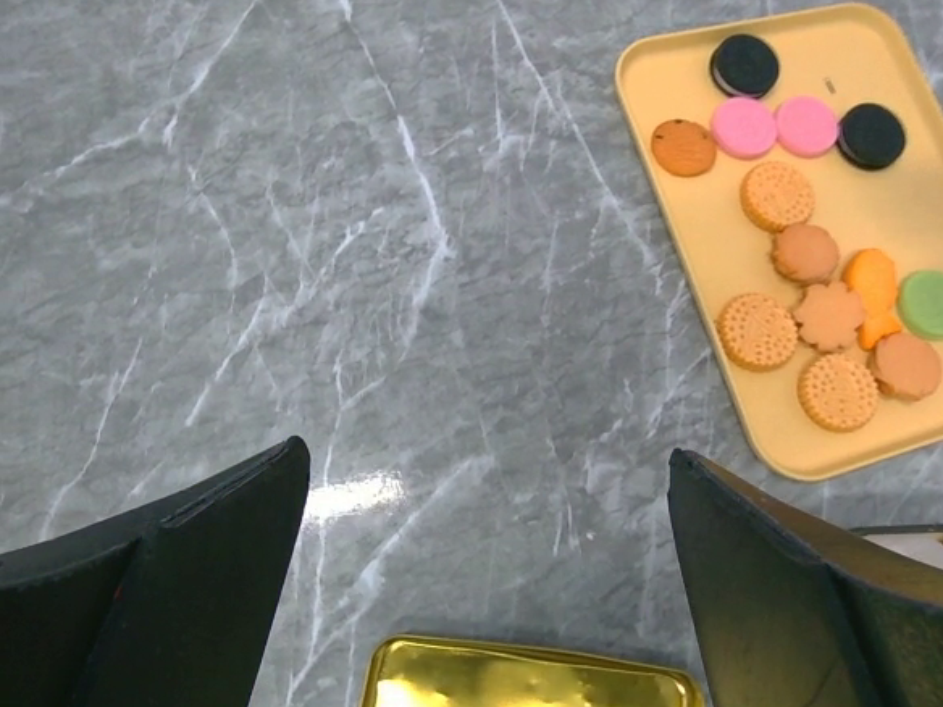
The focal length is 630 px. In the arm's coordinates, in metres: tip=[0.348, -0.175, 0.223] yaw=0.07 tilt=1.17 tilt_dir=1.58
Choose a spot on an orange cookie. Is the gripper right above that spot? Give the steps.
Orange cookie: at (756, 325)
Where the gripper would land: (454, 522)
Offset right in the picture ≈ 0.177 m
Offset up in the picture ≈ 0.118 m
Picture right, in the arm's axes = (cos(yaw), sin(yaw)) = (cos(0.07), sin(0.07)) = (0.998, 0.070)
Picture up, in the arm's axes = (-sin(yaw), cos(yaw)) = (-0.070, 0.998)
Move = offset right * picture right + offset up * picture up = 0.177 * (0.998, 0.070) + 0.118 * (-0.070, 0.998) = (0.168, 0.130) m
Target = tip + move = (0.348, -0.175) + (0.168, 0.130) = (0.516, -0.045) m
Distance to move = sqrt(0.168^2 + 0.130^2) = 0.212 m
Lined up (within 0.02 m)? 0.212 >= 0.02, so no
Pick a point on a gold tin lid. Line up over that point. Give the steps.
Gold tin lid: at (446, 702)
Where the gripper would land: (454, 522)
Offset right in the picture ≈ 0.000 m
Offset up in the picture ≈ -0.091 m
Picture right, in the arm's axes = (cos(yaw), sin(yaw)) = (cos(0.07), sin(0.07)) = (0.998, 0.070)
Picture up, in the arm's axes = (-sin(yaw), cos(yaw)) = (-0.070, 0.998)
Move = offset right * picture right + offset up * picture up = 0.000 * (0.998, 0.070) + (-0.091) * (-0.070, 0.998) = (0.006, -0.091) m
Target = tip + move = (0.348, -0.175) + (0.006, -0.091) = (0.354, -0.266) m
Distance to move = sqrt(0.006^2 + (-0.091)^2) = 0.091 m
Lined up already (within 0.02 m)? 0.091 >= 0.02, so no
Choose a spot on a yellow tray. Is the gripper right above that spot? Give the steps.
Yellow tray: at (921, 210)
Where the gripper would land: (454, 522)
Offset right in the picture ≈ 0.309 m
Offset up in the picture ≈ 0.211 m
Picture right, in the arm's axes = (cos(yaw), sin(yaw)) = (cos(0.07), sin(0.07)) = (0.998, 0.070)
Picture up, in the arm's axes = (-sin(yaw), cos(yaw)) = (-0.070, 0.998)
Move = offset right * picture right + offset up * picture up = 0.309 * (0.998, 0.070) + 0.211 * (-0.070, 0.998) = (0.294, 0.232) m
Target = tip + move = (0.348, -0.175) + (0.294, 0.232) = (0.642, 0.057) m
Distance to move = sqrt(0.294^2 + 0.232^2) = 0.375 m
Lined up (within 0.02 m)? 0.375 >= 0.02, so no
